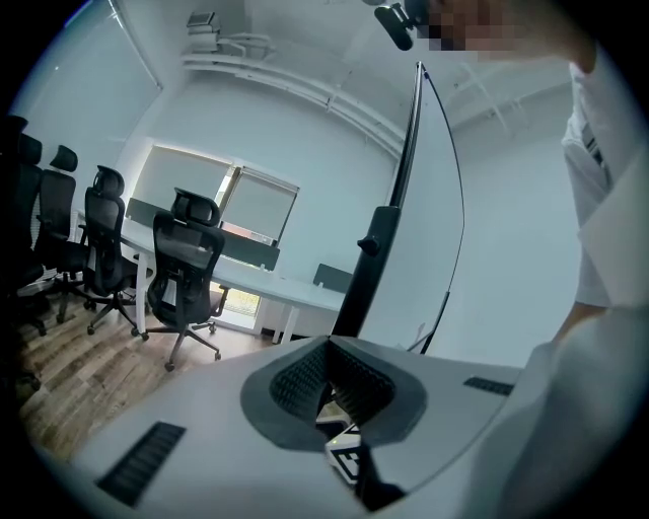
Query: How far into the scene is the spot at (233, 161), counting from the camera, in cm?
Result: The distance from the camera to the spot at (233, 161) is 138.0 centimetres.
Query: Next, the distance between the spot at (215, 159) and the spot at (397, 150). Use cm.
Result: The straight-line distance between the spot at (215, 159) and the spot at (397, 150) is 220.6 centimetres.
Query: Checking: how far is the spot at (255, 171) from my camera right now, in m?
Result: Relative to the camera, the spot at (255, 171) sits at a depth of 1.503 metres.
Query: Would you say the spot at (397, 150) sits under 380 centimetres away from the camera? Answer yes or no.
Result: Yes
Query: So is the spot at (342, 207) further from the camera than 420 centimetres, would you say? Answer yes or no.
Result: No
